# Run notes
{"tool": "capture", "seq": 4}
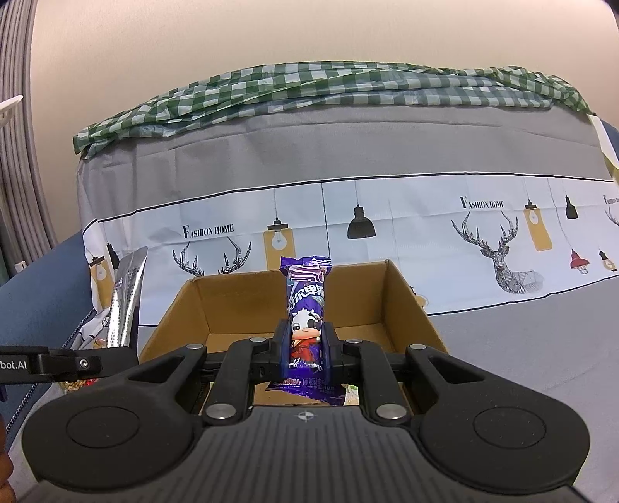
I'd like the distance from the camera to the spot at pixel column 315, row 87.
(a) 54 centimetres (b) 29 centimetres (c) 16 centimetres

a

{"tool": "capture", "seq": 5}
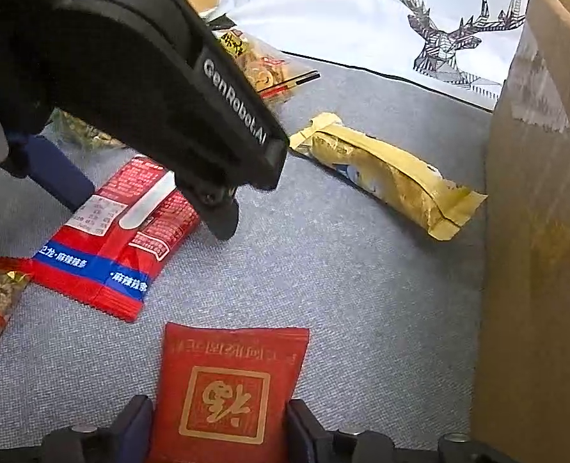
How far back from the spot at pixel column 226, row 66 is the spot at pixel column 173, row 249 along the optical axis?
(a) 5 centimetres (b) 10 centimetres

b

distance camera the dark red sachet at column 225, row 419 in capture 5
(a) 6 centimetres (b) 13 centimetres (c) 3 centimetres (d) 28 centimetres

b

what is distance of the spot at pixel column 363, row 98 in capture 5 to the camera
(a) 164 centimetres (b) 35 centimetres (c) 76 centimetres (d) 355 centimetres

b

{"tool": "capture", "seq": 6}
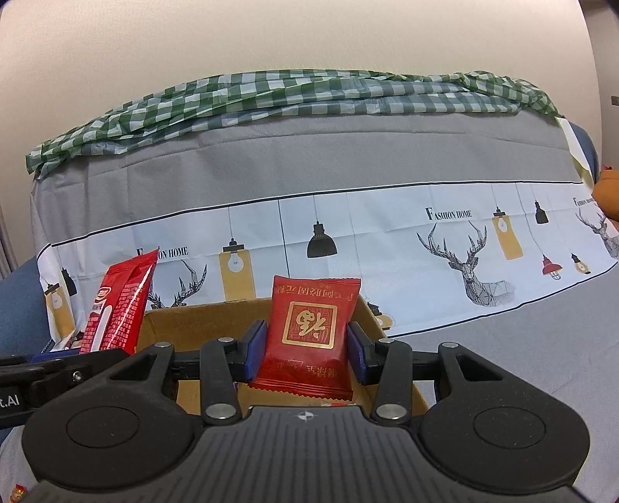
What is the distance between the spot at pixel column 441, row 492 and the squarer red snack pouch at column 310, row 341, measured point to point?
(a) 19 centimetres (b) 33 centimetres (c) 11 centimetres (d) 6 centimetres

c

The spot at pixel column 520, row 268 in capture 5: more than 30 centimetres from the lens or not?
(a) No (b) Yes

a

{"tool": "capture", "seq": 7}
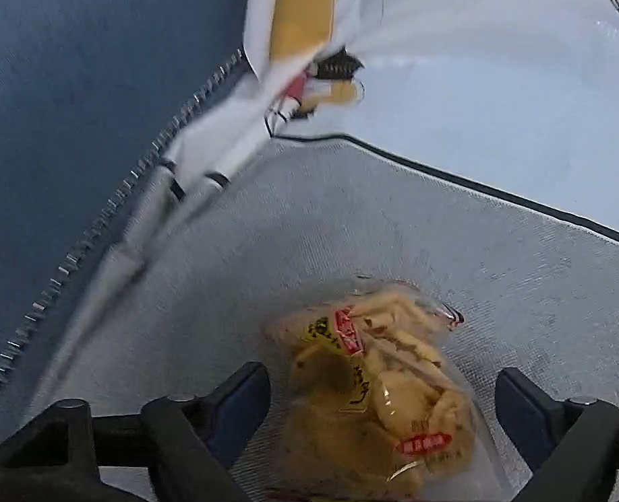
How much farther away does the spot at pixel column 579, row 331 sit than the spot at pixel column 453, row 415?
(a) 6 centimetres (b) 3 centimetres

a

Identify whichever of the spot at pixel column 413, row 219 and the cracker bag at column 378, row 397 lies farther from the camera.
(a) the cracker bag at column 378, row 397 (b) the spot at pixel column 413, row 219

b

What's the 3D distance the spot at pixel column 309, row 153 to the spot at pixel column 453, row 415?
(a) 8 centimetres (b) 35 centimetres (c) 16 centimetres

c

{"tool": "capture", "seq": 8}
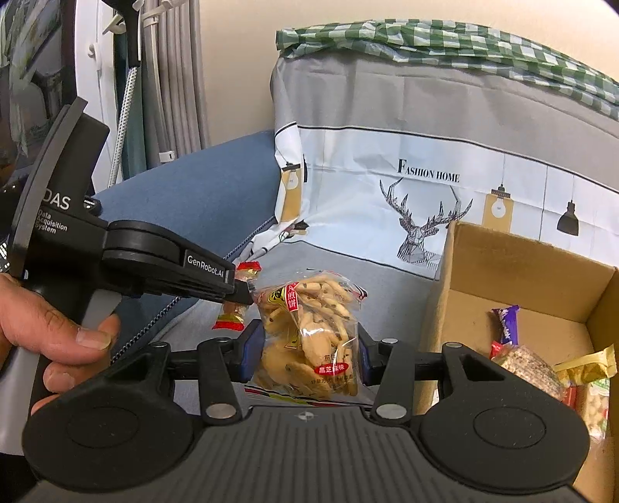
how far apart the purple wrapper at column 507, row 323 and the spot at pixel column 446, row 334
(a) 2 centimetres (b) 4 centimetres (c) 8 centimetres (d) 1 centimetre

c

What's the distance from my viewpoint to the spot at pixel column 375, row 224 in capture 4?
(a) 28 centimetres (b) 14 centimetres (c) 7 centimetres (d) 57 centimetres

d

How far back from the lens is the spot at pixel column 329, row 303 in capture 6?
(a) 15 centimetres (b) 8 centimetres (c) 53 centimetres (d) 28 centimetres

a

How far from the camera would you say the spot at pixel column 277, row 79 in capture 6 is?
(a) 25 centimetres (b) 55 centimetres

b

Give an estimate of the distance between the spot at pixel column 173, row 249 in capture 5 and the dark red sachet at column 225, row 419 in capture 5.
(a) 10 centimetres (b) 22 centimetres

a

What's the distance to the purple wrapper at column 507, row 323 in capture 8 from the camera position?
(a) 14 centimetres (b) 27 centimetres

b

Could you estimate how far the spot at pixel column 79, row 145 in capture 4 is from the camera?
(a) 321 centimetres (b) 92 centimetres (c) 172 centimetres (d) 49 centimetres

d

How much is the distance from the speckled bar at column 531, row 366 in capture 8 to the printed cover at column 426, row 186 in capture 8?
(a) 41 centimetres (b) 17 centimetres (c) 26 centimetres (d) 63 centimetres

a

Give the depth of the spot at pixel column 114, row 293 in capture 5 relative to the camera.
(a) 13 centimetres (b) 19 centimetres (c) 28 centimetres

b

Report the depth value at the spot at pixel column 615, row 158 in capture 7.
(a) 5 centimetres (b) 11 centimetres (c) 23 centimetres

c

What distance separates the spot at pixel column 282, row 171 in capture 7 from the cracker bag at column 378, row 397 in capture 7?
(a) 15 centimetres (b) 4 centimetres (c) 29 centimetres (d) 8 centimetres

a

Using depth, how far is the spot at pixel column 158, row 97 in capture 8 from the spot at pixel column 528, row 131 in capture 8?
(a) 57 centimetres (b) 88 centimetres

b

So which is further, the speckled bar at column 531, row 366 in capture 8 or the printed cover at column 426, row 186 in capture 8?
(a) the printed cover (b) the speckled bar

a

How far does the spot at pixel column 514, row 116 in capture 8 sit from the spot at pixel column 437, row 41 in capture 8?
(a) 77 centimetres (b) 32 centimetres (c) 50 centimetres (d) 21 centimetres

d

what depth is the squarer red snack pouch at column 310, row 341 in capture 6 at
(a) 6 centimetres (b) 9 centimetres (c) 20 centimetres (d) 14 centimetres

d

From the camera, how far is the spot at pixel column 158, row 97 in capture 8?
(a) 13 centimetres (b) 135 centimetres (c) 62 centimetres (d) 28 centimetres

c

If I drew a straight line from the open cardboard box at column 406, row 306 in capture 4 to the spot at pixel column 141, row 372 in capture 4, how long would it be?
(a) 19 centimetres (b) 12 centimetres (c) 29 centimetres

c

